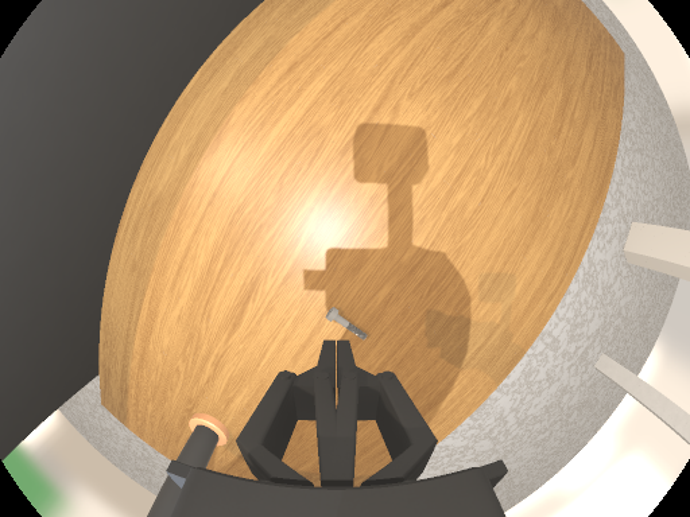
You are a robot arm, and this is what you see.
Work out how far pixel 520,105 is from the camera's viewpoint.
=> 0.284 metres
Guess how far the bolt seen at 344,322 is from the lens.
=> 0.328 metres
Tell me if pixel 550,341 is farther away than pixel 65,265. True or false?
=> true
